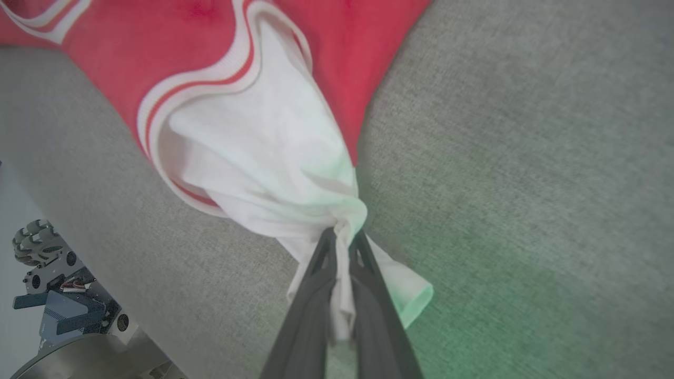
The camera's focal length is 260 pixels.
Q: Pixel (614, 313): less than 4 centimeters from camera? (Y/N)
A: N
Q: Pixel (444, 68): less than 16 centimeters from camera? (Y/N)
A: Y
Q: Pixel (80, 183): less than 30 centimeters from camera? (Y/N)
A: Y
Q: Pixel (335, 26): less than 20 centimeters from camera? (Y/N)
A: Y
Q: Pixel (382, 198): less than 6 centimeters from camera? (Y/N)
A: N
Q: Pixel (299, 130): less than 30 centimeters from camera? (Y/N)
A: Y
